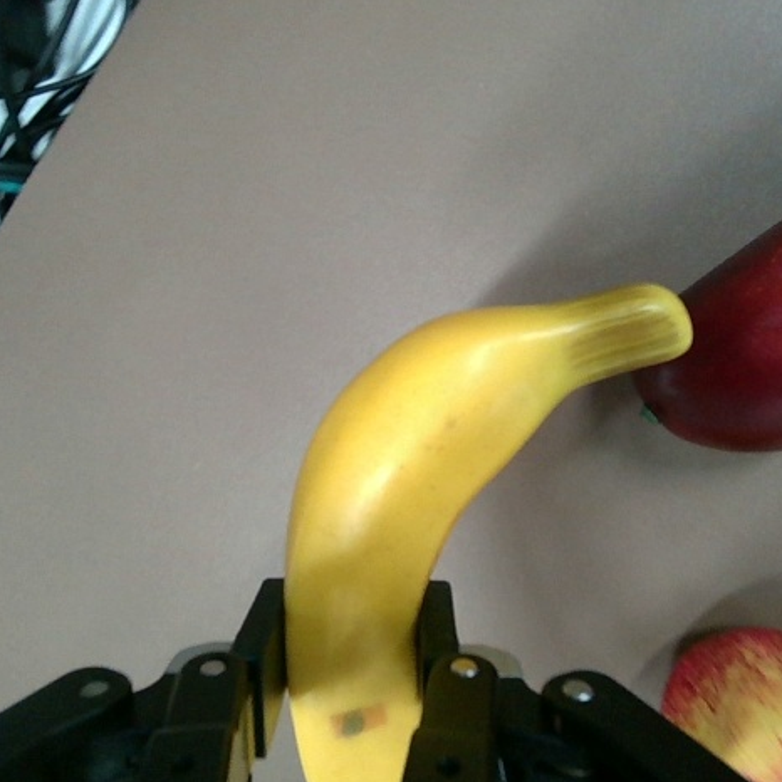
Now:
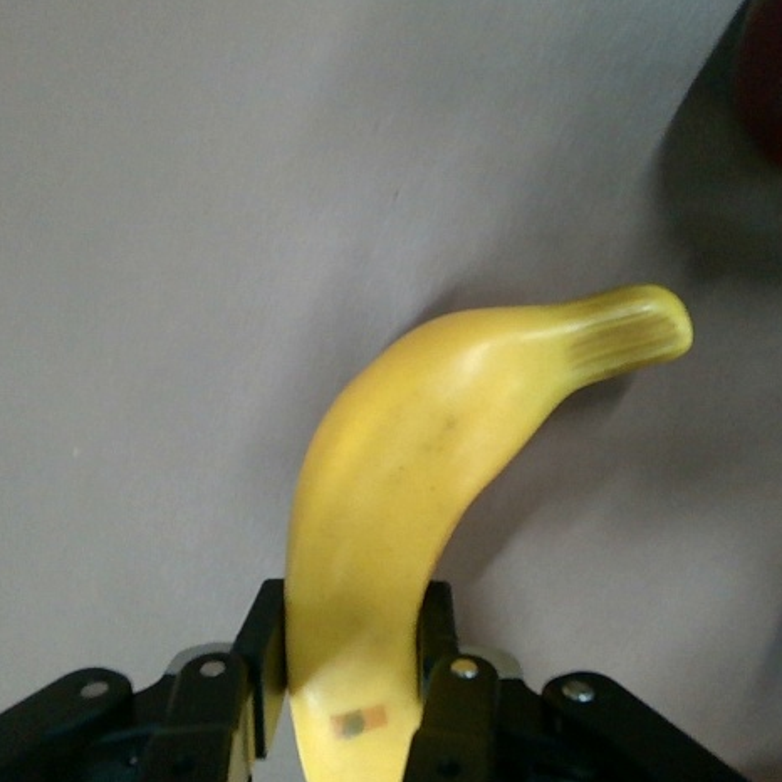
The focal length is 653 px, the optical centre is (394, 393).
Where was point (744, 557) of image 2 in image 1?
[617, 639]
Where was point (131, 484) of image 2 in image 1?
[232, 500]
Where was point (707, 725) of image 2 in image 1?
hidden
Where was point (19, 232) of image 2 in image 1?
[200, 321]
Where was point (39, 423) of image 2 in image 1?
[178, 445]
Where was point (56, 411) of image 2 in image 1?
[192, 440]
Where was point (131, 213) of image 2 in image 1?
[279, 331]
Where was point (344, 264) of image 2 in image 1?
hidden
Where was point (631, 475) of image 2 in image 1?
[558, 572]
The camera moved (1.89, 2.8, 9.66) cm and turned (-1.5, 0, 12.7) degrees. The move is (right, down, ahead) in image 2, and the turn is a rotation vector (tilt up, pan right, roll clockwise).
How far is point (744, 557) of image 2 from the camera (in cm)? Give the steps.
Match in image 1: (617, 639)
Lens distortion: small
Corrected for the turn = (617, 639) rotated by (1.5, 0, -12.7) degrees = (661, 565)
Shift in x = 661 − 744 = -83 px
Pixels from centre = 661 − 394 = 267 px
Depth = (focal length × move right − pixels from centre × move ahead) ÷ shift = (653 × 1.89 − 267 × 9.66) ÷ (-83) = (1234.17 − 2579.22) ÷ (-83) = -1345.05 ÷ (-83) = 16.2 cm
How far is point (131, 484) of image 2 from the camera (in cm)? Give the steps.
Match in image 1: (232, 500)
Lens distortion: small
Corrected for the turn = (232, 500) rotated by (1.5, 0, -12.7) degrees = (258, 515)
Shift in x = 258 − 131 = 127 px
Pixels from centre = 258 − 394 = -136 px
Depth = (focal length × move right − pixels from centre × move ahead) ÷ shift = (653 × 1.89 − (-136) × 9.66) ÷ 127 = (1234.17 − (-1313.76)) ÷ 127 = 2547.93 ÷ 127 = 20.1 cm
